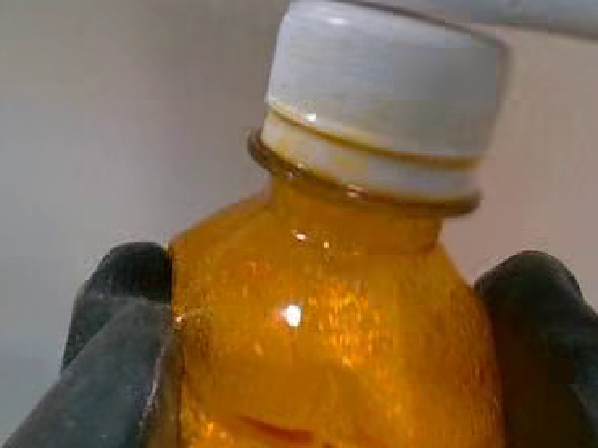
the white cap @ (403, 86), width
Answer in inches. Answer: ~1.0 inches.
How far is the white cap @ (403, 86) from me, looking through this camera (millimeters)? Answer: ~65 millimeters.
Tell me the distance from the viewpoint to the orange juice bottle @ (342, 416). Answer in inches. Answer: ~3.0 inches.
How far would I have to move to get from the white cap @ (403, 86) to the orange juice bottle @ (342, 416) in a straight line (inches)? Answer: ~1.5 inches.
